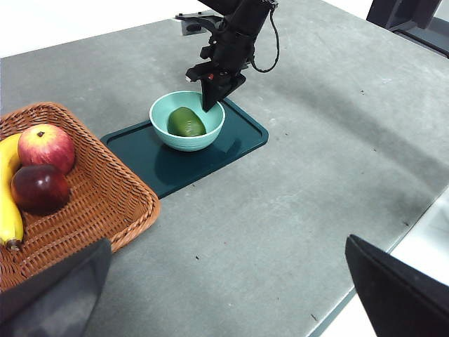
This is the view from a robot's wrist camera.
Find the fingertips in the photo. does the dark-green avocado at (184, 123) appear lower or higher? Higher
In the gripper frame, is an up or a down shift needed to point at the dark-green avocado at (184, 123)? Down
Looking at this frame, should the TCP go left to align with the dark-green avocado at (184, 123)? Yes
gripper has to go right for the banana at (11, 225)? No
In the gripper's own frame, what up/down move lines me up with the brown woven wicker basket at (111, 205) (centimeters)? 13.4 cm down
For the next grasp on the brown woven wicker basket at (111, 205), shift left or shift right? Left
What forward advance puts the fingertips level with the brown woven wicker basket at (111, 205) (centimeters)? 29.6 cm
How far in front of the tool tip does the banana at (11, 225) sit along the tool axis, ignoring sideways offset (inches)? 8.9 in
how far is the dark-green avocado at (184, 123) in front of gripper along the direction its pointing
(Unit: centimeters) 41.7 cm
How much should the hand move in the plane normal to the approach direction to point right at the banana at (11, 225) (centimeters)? 25.9 cm left, 12.4 cm down
